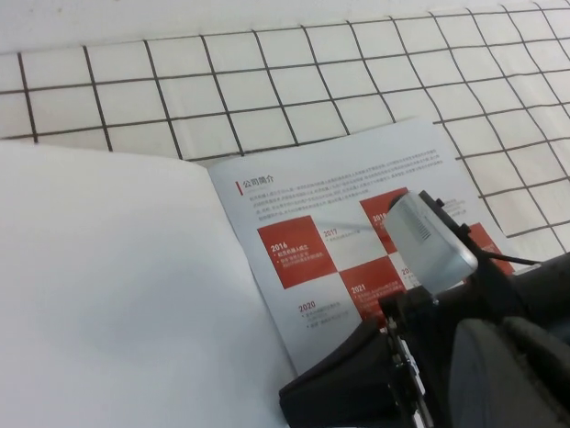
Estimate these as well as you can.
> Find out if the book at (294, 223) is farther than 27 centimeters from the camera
yes
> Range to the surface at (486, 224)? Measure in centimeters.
about 50.7 centimeters
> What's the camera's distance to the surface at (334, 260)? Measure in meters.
about 0.442 meters
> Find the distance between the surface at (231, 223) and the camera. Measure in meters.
about 0.441 meters
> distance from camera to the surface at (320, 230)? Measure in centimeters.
about 45.2 centimeters
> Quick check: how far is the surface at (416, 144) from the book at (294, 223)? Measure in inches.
about 6.4 inches
